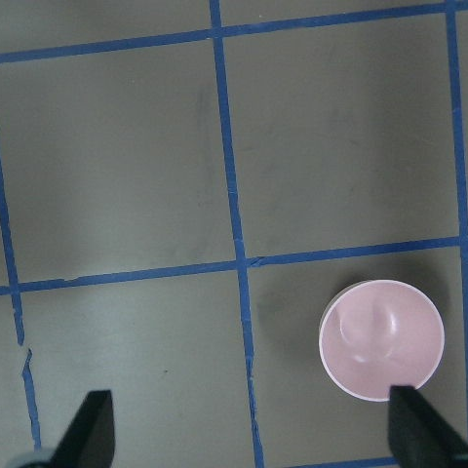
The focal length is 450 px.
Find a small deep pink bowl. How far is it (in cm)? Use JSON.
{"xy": [382, 329], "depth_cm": 47.8}
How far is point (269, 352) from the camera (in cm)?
48.9
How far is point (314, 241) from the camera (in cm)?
47.5
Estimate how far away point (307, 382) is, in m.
0.49
